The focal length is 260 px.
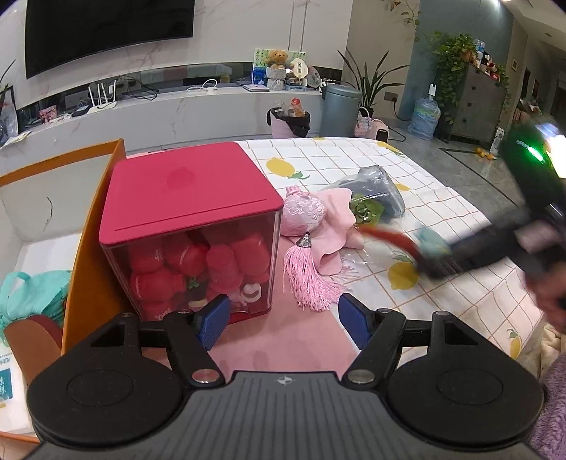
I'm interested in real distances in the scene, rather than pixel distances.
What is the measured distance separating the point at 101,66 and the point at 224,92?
0.88m

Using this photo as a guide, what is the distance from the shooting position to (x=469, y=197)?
137.1 centimetres

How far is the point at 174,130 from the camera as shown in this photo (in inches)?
55.93

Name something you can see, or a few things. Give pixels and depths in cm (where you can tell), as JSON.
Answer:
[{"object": "bin", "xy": [341, 106], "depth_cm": 151.6}, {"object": "tassel", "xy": [307, 277], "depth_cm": 26.2}, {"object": "teal bag", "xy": [32, 294]}, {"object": "grey plastic bag", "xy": [378, 191], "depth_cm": 33.9}, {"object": "dinosaur", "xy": [429, 241], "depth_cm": 23.7}, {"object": "pink cloth", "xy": [335, 223], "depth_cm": 29.5}]

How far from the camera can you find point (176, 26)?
3.617 ft

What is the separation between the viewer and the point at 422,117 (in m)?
2.09

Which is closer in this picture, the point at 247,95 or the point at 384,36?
the point at 247,95

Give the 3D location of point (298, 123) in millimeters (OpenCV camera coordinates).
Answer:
(81, -614, 1341)

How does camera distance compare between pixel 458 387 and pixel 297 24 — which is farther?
pixel 297 24

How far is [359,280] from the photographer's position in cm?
27.1

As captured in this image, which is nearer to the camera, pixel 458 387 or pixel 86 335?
pixel 458 387

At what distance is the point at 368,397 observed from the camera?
4.7 cm

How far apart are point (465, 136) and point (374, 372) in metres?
3.25

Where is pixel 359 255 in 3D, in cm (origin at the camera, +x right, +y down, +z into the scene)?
(8.9, 2.2, 30.0)

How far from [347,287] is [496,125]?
3765 mm

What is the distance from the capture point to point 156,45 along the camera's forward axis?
1.20 meters

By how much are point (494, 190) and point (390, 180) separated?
1.91m

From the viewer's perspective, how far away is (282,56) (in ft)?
4.96
